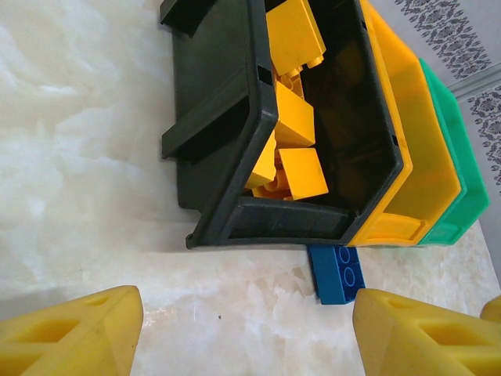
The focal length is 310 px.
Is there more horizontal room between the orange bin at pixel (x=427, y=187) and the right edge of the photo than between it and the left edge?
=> no
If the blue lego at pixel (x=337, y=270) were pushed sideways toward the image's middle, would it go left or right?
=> left
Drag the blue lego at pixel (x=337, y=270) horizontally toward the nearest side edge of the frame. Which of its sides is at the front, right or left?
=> right
